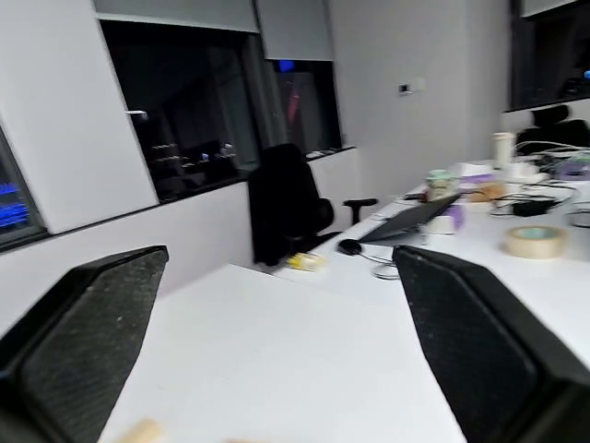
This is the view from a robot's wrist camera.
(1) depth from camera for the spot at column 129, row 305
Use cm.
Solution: 8 centimetres
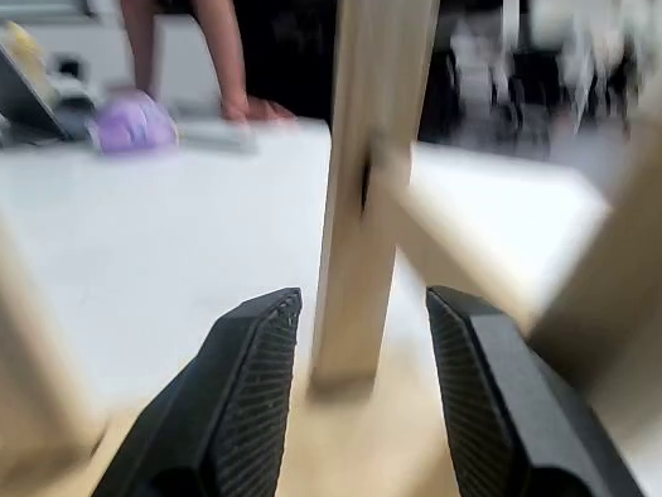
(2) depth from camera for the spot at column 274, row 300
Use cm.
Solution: 9 centimetres
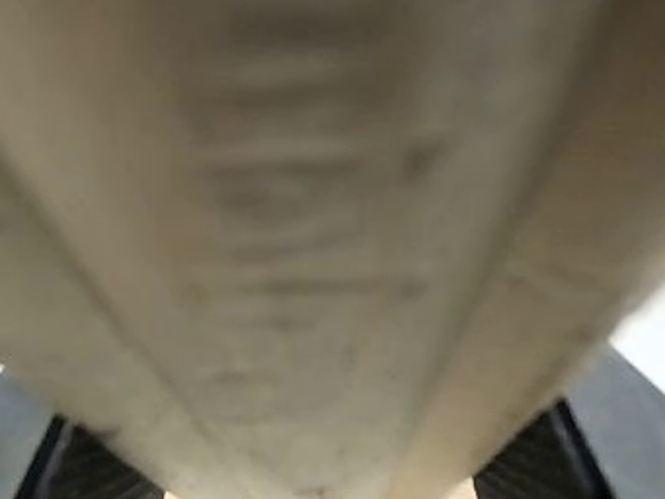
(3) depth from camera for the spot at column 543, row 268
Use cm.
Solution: 5 centimetres
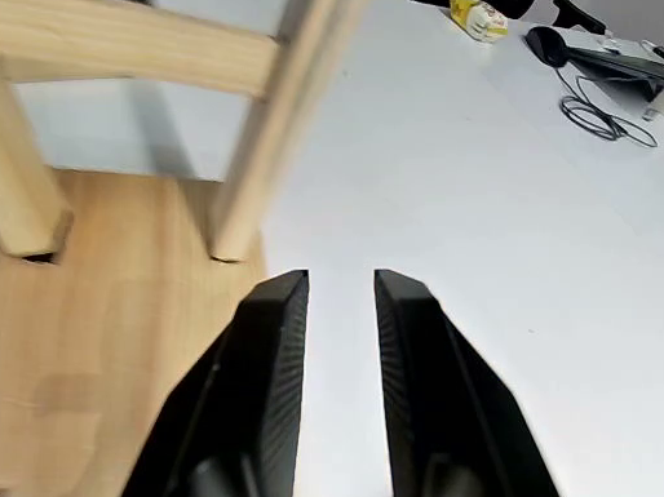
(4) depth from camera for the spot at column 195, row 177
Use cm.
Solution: 28 centimetres
